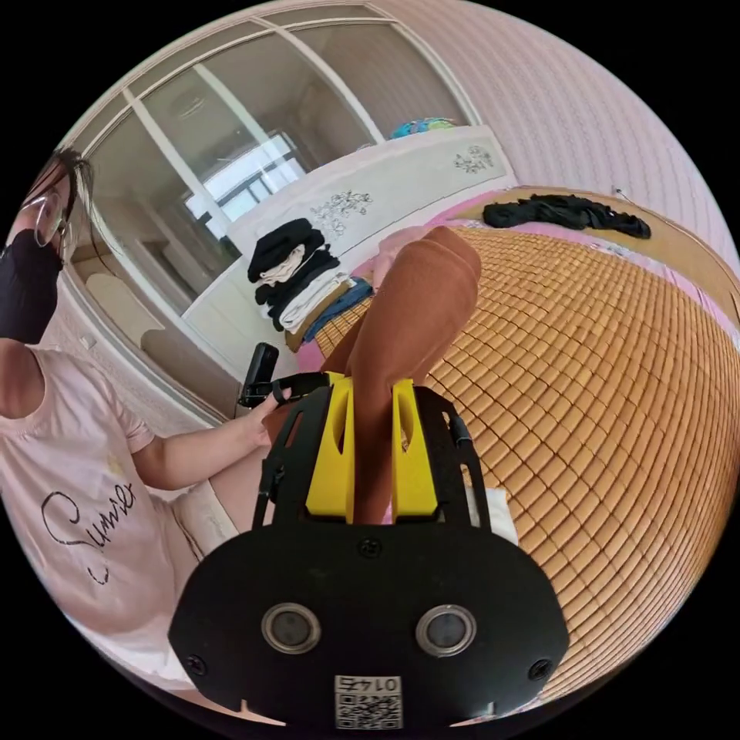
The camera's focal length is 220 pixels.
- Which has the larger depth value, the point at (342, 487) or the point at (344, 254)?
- The point at (344, 254).
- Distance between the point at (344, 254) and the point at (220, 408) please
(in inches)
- 62.0 inches.
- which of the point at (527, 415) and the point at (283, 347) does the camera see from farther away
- The point at (283, 347).
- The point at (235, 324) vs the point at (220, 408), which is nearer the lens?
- The point at (235, 324).
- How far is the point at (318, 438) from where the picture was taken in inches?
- 3.2 inches.
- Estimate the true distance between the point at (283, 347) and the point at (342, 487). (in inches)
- 54.3 inches.
